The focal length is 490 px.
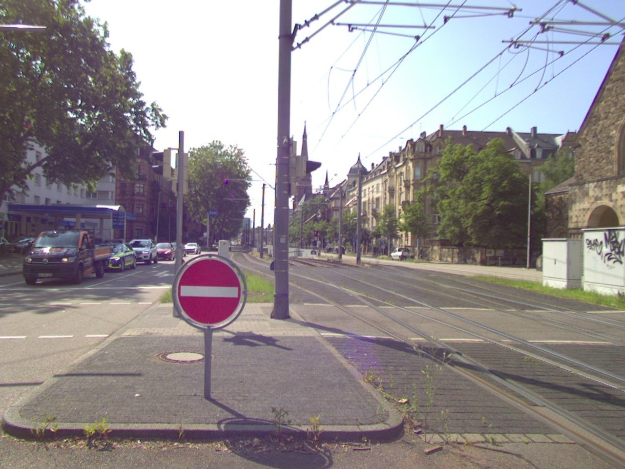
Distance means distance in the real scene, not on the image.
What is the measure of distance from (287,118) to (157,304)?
5240 mm

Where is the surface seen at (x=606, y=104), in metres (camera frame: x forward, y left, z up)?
(43.61, -23.91, 10.42)

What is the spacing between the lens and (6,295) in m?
13.0

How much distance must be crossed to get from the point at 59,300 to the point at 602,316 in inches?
511

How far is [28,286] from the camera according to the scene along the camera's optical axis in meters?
16.0

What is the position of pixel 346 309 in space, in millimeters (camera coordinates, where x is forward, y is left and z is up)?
(11339, -745, -1669)

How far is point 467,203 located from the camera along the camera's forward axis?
170 ft

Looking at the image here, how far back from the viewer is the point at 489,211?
48700 millimetres

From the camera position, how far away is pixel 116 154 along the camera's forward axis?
113 feet

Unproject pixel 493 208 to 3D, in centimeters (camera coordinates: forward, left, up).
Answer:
(5036, -1740, 253)

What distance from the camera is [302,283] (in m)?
19.0

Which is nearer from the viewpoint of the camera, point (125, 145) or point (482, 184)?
point (125, 145)

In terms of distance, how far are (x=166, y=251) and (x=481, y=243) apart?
29.7 m

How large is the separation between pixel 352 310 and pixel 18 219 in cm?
5498

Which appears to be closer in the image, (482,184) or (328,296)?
(328,296)

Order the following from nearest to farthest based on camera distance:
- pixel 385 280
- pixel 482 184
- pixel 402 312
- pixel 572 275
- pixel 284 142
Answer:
pixel 284 142
pixel 402 312
pixel 572 275
pixel 385 280
pixel 482 184

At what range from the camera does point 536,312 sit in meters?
12.3

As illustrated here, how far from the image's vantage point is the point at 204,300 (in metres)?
11.7

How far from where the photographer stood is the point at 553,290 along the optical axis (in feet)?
59.6

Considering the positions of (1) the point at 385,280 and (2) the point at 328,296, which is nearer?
(2) the point at 328,296

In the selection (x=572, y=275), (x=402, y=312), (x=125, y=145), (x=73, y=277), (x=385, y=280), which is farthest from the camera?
(x=125, y=145)

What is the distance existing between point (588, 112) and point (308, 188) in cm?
2646

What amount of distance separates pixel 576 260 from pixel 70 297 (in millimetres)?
16720
